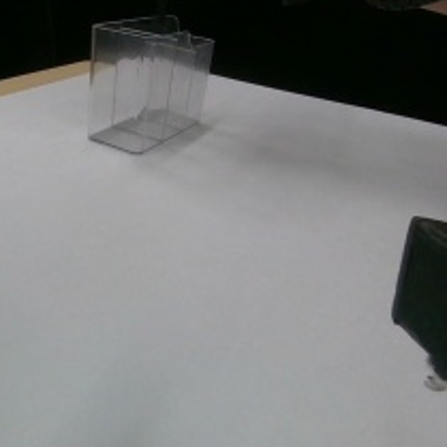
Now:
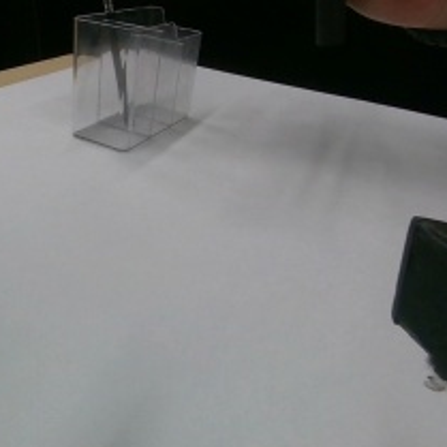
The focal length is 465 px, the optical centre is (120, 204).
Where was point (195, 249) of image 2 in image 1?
[204, 246]
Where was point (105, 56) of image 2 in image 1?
[121, 63]
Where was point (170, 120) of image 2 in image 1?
[182, 125]
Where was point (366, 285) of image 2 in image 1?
[367, 283]
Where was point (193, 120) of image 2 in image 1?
[205, 126]
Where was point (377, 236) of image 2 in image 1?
[380, 237]
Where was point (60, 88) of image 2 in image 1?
[77, 93]
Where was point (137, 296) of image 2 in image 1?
[149, 287]
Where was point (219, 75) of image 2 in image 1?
[229, 83]
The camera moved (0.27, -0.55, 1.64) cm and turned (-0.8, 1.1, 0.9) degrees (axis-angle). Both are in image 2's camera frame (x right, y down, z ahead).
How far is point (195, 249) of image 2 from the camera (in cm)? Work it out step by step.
In image 1: (204, 246)
Lens distortion: small
Corrected for the turn = (204, 246) rotated by (0.8, -1.1, -0.9) degrees = (195, 238)
Shift in y = 238 - 249 = -11 px
Pixels from centre = 238 - 204 = 34 px
Depth = (focal length · move down - pixels from centre · move ahead) / shift = (465 · (-0.55) - 34 · 1.64) / (-11) = (-255.75 - 55.76) / (-11) = -311.51 / (-11) = 28.3 cm
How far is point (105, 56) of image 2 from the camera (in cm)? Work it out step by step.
In image 1: (121, 63)
Lens distortion: small
Corrected for the turn = (121, 63) rotated by (0.8, -1.1, -0.9) degrees = (110, 56)
Shift in x = 110 - 105 = 5 px, too small to triangulate
Depth ≈ 35.8 cm
